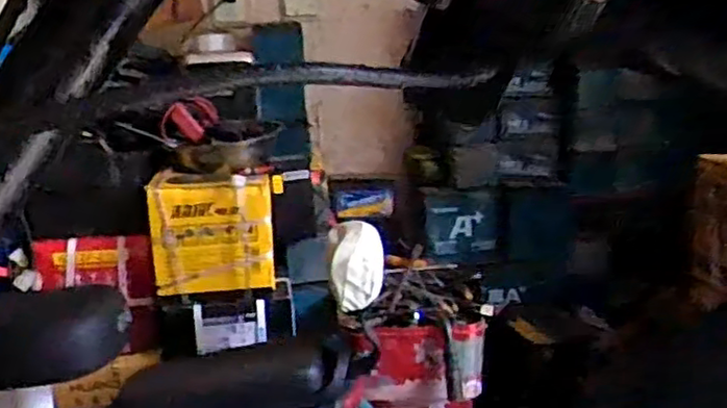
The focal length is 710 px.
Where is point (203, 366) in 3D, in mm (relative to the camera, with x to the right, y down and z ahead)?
(-237, 241, 1056)

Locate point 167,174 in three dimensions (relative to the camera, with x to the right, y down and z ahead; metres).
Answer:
(-0.344, -0.052, 1.250)

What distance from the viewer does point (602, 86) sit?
145.0cm

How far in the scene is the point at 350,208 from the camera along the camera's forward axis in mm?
1614

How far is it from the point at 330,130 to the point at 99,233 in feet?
2.379

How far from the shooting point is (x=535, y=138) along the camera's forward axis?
157.8cm

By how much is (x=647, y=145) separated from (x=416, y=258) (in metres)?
0.501

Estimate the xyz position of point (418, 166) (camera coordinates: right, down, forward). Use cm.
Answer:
(12.5, -8.7, 163.7)

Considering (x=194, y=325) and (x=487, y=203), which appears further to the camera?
(x=487, y=203)

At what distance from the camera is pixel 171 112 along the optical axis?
125.9cm

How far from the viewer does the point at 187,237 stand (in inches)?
45.45

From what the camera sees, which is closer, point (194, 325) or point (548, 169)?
point (194, 325)

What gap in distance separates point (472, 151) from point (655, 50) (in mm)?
424

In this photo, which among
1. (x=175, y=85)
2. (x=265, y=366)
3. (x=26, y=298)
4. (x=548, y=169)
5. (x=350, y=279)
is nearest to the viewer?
(x=350, y=279)

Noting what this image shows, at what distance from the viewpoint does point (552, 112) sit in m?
1.553

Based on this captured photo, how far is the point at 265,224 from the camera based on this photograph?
1176 millimetres

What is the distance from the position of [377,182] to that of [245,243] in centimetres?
58.5

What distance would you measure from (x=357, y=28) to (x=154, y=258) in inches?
31.57

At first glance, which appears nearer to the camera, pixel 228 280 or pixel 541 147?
pixel 228 280

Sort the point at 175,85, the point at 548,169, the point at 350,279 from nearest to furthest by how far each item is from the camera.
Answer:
the point at 350,279 < the point at 175,85 < the point at 548,169

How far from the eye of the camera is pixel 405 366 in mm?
1150

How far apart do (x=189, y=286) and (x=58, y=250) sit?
0.741ft

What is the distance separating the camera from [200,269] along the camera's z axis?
1164 mm
